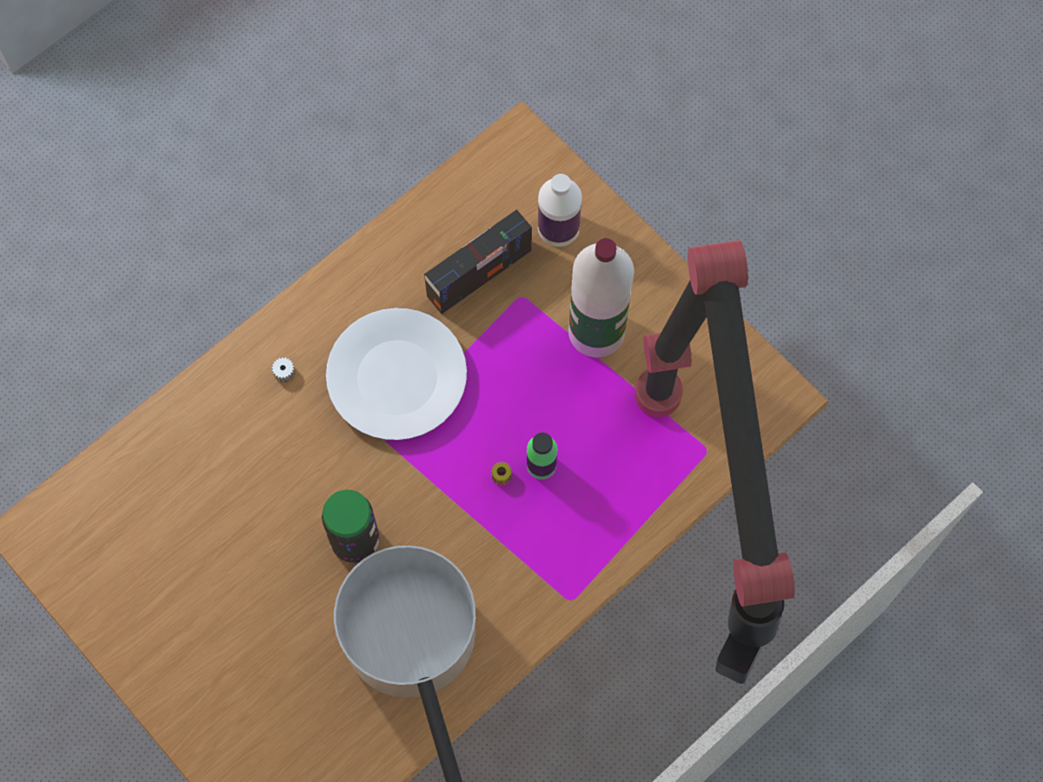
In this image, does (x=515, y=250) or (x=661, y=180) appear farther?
(x=661, y=180)

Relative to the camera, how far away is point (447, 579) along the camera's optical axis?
2.678 m

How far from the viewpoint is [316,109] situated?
143.22 inches

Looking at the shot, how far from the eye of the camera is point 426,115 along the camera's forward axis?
363.4cm

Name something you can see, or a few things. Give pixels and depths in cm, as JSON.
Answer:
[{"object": "box", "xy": [478, 261], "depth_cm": 277.0}, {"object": "gear", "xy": [501, 468], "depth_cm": 273.7}]

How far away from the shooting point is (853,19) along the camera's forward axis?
3.712 metres

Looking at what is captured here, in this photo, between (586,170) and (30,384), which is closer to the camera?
(586,170)

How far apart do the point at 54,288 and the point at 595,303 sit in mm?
1345

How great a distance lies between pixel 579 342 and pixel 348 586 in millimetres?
520

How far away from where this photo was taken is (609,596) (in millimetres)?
2684

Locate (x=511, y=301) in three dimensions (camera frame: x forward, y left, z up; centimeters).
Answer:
(284.6, 1.6, 14.1)

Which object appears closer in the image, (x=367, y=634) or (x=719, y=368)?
(x=719, y=368)

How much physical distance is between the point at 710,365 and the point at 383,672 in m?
0.688

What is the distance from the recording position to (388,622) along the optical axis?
2665 millimetres

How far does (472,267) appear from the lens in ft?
9.078

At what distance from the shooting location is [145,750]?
3200 millimetres

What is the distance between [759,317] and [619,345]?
0.744 m

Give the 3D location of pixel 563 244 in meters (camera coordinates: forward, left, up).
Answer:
(2.872, -0.067, 0.232)
